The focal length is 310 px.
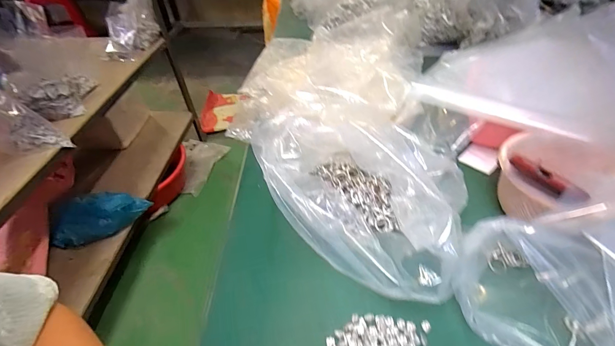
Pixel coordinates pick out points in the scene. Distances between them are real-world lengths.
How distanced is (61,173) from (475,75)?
56.50 inches

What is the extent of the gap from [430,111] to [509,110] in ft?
0.429

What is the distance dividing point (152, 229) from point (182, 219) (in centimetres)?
13.3

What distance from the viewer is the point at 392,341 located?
0.323 m

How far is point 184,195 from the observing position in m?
1.441

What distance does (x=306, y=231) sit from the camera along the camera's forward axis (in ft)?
1.062

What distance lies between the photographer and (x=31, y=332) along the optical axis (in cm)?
25.7

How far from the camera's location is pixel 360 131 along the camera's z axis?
344 mm

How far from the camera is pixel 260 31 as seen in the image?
2515mm

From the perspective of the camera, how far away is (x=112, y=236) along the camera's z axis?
1.048 meters

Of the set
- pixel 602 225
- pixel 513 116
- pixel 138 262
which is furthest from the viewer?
pixel 138 262

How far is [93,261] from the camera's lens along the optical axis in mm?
1010

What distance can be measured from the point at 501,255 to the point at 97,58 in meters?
1.408

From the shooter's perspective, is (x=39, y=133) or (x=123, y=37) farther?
(x=123, y=37)

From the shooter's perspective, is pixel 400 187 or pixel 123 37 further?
pixel 123 37

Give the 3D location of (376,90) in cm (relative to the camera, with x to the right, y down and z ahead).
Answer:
(11.8, -14.1, 52.7)

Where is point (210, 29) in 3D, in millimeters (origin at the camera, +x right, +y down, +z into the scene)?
(-821, -1213, 2610)

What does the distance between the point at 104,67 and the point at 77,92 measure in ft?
0.947

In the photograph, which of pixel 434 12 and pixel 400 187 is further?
pixel 434 12

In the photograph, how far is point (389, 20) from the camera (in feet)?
2.310

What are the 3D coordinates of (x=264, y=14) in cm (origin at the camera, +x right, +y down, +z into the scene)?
(-19.5, -71.9, 140.7)

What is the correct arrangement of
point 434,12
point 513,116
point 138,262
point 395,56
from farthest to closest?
1. point 138,262
2. point 434,12
3. point 395,56
4. point 513,116

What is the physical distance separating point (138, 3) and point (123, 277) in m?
1.037
